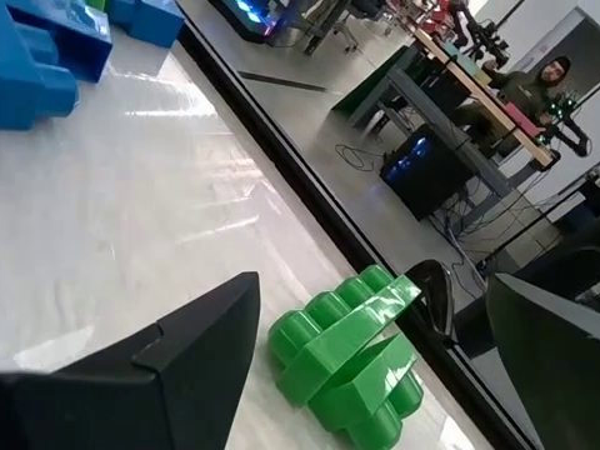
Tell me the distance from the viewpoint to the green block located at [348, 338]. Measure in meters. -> 0.216 meters
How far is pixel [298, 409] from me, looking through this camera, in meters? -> 0.209 meters
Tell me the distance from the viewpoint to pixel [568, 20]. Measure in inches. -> 127.3 inches
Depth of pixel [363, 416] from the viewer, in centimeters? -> 19.8 centimeters
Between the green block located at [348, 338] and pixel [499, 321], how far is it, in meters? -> 0.128 meters
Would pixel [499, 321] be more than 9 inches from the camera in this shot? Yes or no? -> no
